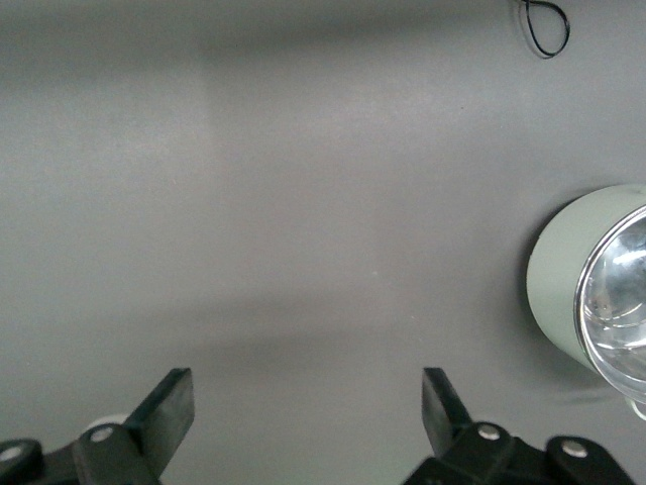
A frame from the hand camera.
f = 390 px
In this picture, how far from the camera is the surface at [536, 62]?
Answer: It's roughly 50.2 centimetres from the lens.
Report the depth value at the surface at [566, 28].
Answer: About 49.4 centimetres from the camera.
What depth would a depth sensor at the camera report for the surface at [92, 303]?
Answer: Its depth is about 57.5 centimetres.
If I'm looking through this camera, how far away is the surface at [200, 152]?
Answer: Looks like 53.3 centimetres.
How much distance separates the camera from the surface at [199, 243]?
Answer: It's about 55.5 centimetres away.
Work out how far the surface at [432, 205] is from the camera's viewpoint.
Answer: I'd say 53.7 centimetres.
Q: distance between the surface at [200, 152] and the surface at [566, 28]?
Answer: Close to 50.3 centimetres.
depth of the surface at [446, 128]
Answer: 52.0 centimetres.
